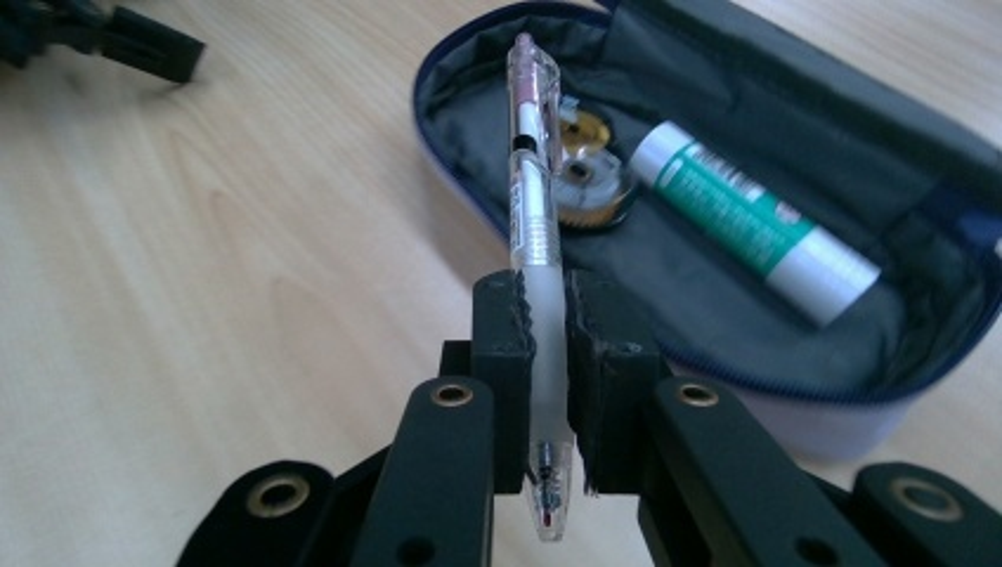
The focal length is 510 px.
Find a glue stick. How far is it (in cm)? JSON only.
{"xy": [804, 263], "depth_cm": 17.9}
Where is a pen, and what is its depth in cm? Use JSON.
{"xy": [551, 376], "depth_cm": 9.3}
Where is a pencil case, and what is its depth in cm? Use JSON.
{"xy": [885, 171], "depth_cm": 18.6}
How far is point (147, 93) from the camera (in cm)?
26.1
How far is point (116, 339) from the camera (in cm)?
19.0
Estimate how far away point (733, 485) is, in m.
0.055
